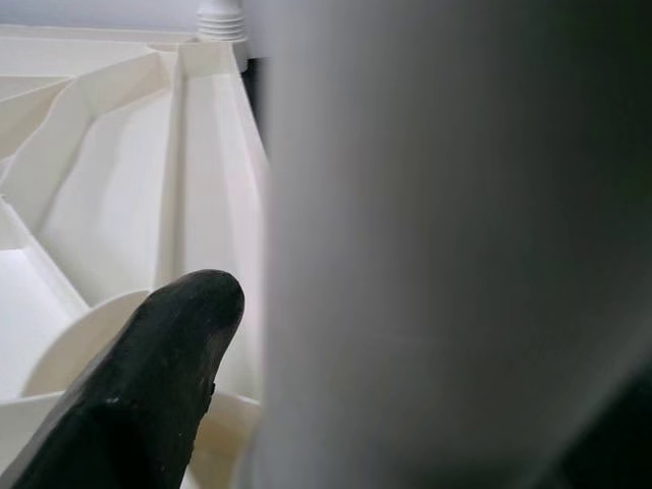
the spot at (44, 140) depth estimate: 0.244 m.
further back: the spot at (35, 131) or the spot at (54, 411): The spot at (35, 131).
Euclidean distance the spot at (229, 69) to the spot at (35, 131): 0.195 m.
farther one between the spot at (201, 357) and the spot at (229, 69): The spot at (229, 69).
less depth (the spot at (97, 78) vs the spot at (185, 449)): The spot at (185, 449).
